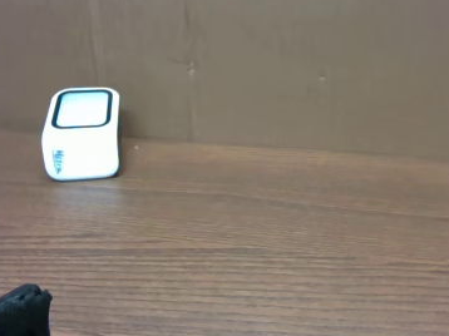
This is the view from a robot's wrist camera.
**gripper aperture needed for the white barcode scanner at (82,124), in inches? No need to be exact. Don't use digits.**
Four inches

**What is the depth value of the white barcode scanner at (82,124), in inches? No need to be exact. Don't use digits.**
Twenty inches

